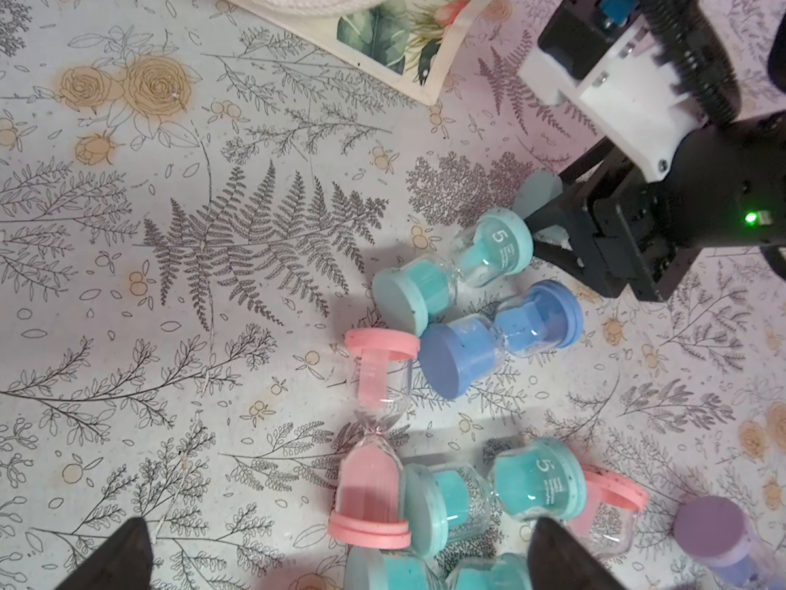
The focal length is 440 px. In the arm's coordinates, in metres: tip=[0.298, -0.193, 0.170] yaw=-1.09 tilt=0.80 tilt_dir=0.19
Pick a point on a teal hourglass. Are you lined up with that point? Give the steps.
Teal hourglass: at (501, 245)
Going straight down, the gripper lands at: (264, 469)
Gap right in the image ≈ 0.130 m
Gap up in the image ≈ 0.117 m
Image right, in the arm's axes = (cos(yaw), sin(yaw)) = (cos(-1.09), sin(-1.09)) = (0.462, -0.887)
Image up, in the arm's axes = (-sin(yaw), cos(yaw)) = (0.887, 0.462)
Move = gap right × image right + gap up × image up = 0.130 × (0.462, -0.887) + 0.117 × (0.887, 0.462) = (0.164, -0.061) m
New position = tip + move = (0.298, -0.193) + (0.164, -0.061) = (0.462, -0.254) m
Distance to move = √(0.164² + (-0.061)²) = 0.175 m
Lined up (within 0.02 m)? 0.175 ≥ 0.02, so no
